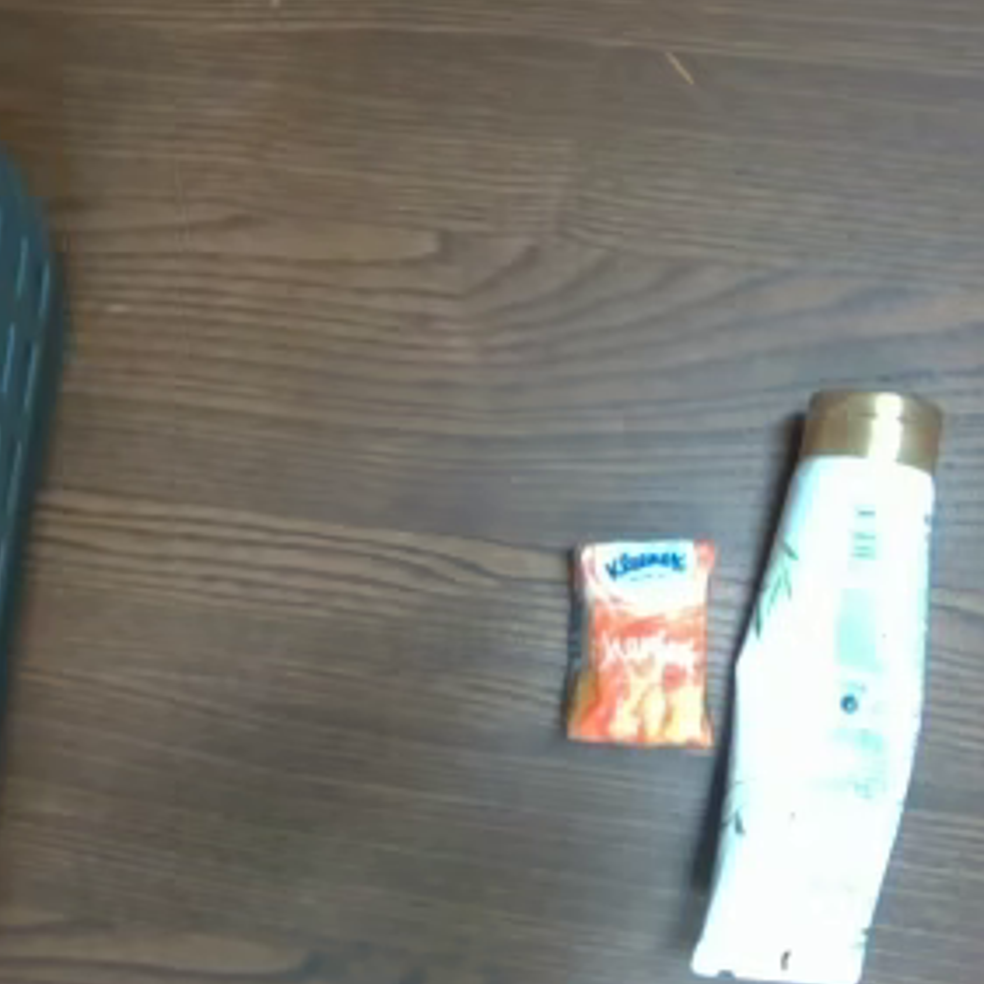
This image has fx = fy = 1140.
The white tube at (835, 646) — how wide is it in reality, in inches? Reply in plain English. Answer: The white tube at (835, 646) has a width of 2.5 in.
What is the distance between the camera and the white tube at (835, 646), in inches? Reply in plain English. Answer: From where the picture was taken, the white tube at (835, 646) is about 15.6 in away.
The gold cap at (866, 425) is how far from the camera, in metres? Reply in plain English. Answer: The depth of the gold cap at (866, 425) is 0.409 m.
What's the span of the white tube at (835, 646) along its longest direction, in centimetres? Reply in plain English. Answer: The actual length of the white tube at (835, 646) is close to 20.9 cm.
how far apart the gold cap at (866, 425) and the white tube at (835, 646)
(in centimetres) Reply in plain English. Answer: In the real scene, the gold cap at (866, 425) and the white tube at (835, 646) are separated by 8.0 cm, point to point.
